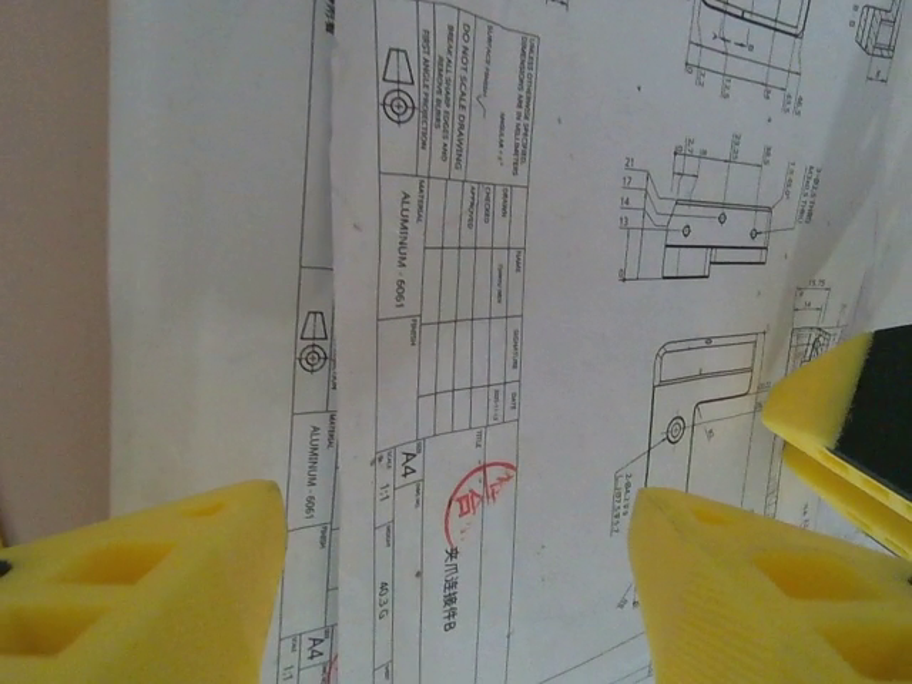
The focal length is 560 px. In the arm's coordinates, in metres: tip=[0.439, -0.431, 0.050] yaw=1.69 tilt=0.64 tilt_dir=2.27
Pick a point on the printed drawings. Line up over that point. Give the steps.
Printed drawings: at (570, 214)
Where the gripper would land: (388, 456)
Gap right in the picture ~ 0.047 m
Gap up in the picture ~ 0.052 m
Picture right, in the arm's axes = (cos(yaw), sin(yaw)) = (cos(1.69), sin(1.69)) = (-0.119, 0.993)
Picture up, in the arm's axes = (-sin(yaw), cos(yaw)) = (-0.993, -0.119)
Move = gap right * picture right + gap up * picture up = 0.047 * (-0.119, 0.993) + 0.052 * (-0.993, -0.119) = (-0.057, 0.040) m
New position = tip + move = (0.439, -0.431) + (-0.057, 0.040) = (0.382, -0.391) m
Length of the move = sqrt((-0.057)**2 + 0.040**2) = 0.070 m
Lined up before moving (within 0.02 m)? 0.070 >= 0.02, so no
